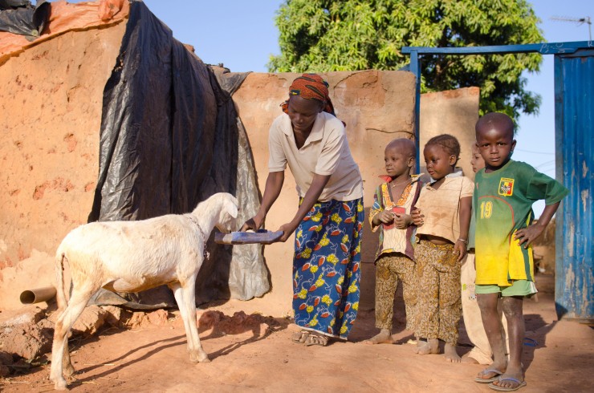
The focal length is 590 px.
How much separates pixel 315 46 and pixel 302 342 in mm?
12348

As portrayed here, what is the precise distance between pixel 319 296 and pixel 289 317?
1.64 meters

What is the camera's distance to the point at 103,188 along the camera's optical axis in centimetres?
478

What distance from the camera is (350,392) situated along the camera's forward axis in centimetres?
343

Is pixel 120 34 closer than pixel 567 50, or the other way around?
pixel 120 34

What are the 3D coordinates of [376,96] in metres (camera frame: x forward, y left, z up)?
(6.66, -0.91, 1.13)

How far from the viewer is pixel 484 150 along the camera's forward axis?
380 cm

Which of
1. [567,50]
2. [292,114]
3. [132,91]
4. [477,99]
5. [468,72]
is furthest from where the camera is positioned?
[468,72]

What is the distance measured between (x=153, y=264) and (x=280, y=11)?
1380 cm

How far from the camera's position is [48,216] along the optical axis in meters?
4.94

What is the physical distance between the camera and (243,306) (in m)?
6.37

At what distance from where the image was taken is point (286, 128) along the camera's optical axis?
427cm

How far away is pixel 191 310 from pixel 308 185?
1324mm

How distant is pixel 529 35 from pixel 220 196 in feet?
45.4

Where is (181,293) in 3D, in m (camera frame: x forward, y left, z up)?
(3.91, 0.77, -0.64)

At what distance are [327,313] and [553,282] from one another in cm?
764

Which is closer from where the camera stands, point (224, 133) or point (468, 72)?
point (224, 133)

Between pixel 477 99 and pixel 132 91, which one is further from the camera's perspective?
pixel 477 99

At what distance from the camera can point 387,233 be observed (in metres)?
4.79

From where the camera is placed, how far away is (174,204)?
5586 millimetres

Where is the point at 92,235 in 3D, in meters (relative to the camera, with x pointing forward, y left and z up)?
(3.54, 1.23, -0.23)

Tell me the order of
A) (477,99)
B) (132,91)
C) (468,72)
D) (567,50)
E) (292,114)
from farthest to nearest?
(468,72) > (477,99) > (567,50) > (132,91) > (292,114)

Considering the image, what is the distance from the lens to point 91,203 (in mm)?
4762
